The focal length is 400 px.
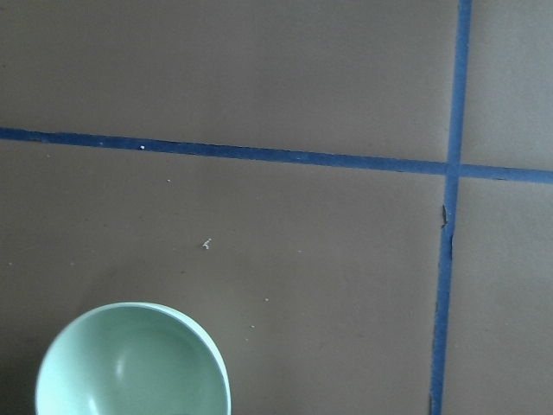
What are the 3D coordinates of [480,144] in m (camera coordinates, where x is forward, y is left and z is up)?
(0.314, -0.161, 0.048)

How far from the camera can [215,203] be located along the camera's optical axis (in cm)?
32.4

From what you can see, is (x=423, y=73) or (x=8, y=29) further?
(x=8, y=29)

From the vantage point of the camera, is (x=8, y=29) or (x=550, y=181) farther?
(x=8, y=29)

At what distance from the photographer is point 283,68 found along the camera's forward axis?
0.32m

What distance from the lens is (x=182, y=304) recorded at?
0.32m

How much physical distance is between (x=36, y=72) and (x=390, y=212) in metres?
0.32

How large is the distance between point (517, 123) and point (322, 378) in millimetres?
254

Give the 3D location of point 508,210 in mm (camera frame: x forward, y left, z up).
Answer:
(313, -182, -4)

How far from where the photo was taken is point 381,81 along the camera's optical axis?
0.32 m

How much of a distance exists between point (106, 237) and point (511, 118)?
339 millimetres

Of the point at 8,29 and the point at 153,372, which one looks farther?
the point at 8,29

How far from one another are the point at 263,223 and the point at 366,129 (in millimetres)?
112

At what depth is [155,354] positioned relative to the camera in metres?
0.31

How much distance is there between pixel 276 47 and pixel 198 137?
9.7 cm

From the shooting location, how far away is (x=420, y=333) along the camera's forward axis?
31.5 cm

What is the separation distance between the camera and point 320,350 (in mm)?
318

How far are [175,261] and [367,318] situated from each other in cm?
16.1

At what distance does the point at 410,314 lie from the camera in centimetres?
31.5

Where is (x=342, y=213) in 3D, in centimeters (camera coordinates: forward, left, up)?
(31.9, -5.3, -0.6)

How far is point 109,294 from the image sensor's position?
32.8 cm
